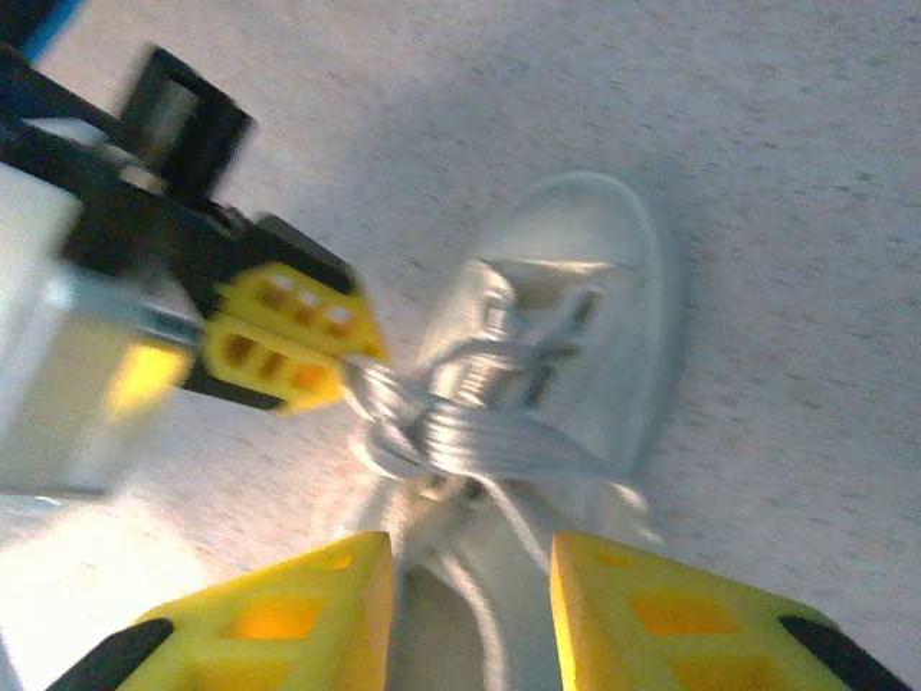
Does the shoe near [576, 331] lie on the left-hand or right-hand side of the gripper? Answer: Right.
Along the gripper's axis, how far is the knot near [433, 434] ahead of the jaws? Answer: 2.5 inches.
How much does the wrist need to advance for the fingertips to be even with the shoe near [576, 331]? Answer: 4.3 inches.
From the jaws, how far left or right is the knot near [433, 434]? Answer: Left: 0.4 inches.
